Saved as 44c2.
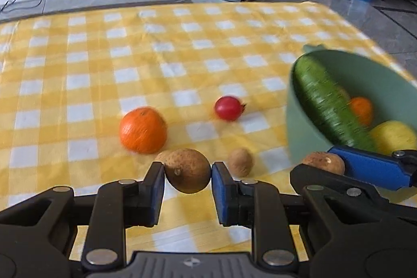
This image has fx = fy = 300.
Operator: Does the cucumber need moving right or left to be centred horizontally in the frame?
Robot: left
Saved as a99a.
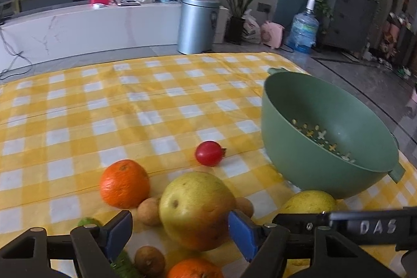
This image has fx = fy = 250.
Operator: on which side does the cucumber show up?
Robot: left
